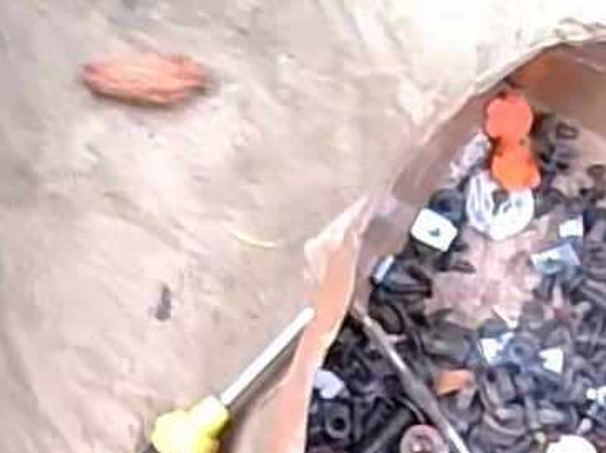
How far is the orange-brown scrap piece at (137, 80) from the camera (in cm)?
41.9
